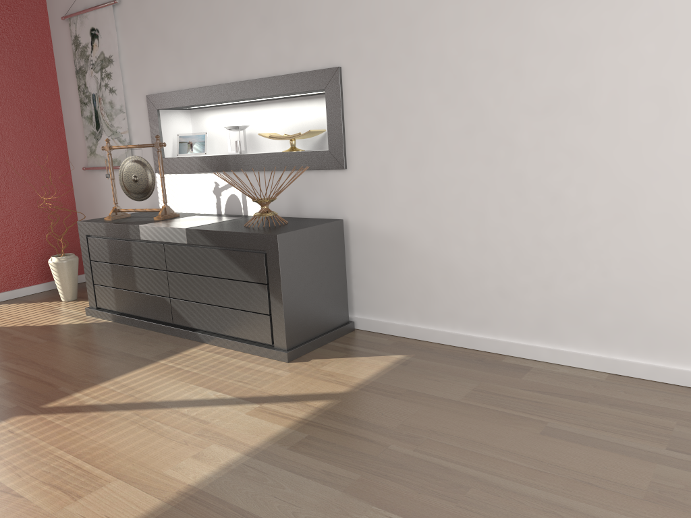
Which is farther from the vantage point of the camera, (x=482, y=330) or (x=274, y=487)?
(x=482, y=330)

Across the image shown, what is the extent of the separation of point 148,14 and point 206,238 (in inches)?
68.4

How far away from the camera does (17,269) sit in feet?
14.5

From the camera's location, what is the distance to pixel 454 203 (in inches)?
109

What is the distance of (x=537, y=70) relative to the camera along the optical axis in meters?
2.44

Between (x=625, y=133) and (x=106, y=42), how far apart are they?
11.1 ft

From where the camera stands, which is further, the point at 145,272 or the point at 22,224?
the point at 22,224

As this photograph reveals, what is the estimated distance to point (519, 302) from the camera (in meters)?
2.68

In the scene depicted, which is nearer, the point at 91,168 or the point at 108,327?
the point at 108,327

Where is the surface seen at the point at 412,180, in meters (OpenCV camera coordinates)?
(0.32, -0.38, 2.89)

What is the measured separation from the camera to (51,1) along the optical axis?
441 centimetres

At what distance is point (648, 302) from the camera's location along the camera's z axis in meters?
2.36

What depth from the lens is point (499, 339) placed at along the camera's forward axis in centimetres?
277

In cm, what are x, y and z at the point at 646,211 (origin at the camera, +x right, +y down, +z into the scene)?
(116, -18, 230)

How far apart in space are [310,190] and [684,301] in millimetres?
1871

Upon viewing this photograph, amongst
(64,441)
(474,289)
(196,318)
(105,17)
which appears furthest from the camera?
(105,17)

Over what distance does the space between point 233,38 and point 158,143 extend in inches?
29.4

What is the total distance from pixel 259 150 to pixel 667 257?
2426 millimetres

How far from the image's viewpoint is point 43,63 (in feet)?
14.7

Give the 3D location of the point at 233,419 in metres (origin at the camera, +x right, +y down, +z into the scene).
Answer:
(-0.42, 0.61, 2.25)

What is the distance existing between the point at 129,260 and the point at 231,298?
33.1 inches

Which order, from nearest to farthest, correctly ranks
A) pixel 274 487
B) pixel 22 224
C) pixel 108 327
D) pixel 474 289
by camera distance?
pixel 274 487
pixel 474 289
pixel 108 327
pixel 22 224

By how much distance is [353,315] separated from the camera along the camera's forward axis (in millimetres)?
3264
